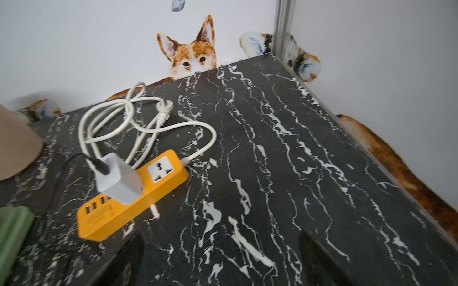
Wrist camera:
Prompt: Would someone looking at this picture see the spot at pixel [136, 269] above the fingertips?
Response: No.

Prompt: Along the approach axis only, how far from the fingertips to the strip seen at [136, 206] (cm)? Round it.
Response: 11 centimetres from the fingertips.

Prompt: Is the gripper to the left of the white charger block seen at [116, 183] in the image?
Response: No

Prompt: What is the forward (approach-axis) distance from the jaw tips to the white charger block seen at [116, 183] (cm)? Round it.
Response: 9 centimetres in the pointing direction.

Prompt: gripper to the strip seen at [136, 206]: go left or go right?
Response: left

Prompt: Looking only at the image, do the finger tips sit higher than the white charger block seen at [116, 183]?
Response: No.

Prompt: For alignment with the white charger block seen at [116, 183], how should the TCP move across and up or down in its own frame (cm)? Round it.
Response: It's 13 centimetres left and 4 centimetres down in the gripper's frame.

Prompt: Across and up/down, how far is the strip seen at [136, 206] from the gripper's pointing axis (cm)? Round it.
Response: In the gripper's own frame, pointing the fingers straight at the strip seen at [136, 206] calls for a shift of 13 centimetres left and 9 centimetres down.

